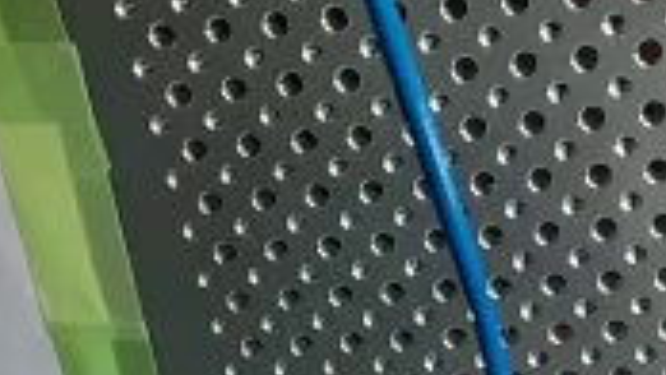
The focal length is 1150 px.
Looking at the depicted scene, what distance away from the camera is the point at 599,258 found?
0.393m

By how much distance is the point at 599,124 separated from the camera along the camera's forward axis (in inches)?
14.87

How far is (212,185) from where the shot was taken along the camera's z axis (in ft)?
1.394

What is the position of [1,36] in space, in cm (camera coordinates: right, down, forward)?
(-11.0, -4.9, 42.5)

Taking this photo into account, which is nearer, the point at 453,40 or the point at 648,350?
the point at 453,40

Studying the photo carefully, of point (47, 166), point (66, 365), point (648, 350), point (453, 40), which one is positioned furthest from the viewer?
point (66, 365)

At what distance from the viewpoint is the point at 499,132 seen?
38.6 cm

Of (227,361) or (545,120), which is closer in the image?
(545,120)

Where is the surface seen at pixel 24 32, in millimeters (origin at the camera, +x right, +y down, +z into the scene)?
(-102, -51, 422)

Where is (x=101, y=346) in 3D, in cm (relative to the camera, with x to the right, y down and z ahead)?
(-8.9, 6.3, 46.8)

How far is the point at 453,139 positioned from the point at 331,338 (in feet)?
0.313

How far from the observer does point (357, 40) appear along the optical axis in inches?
15.28

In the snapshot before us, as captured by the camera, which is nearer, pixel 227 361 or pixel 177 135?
pixel 177 135

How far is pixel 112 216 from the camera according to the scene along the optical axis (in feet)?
1.450

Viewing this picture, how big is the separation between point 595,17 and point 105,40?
0.541 ft

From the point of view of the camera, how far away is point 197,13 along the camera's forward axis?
15.78 inches

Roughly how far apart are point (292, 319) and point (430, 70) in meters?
0.113

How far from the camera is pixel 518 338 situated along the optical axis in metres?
0.417

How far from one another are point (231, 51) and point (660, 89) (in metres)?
0.142

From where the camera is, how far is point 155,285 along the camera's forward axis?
44.9 centimetres

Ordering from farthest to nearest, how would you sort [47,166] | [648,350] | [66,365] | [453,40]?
[66,365], [47,166], [648,350], [453,40]

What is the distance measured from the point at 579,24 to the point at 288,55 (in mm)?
97

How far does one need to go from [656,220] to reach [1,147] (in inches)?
9.23
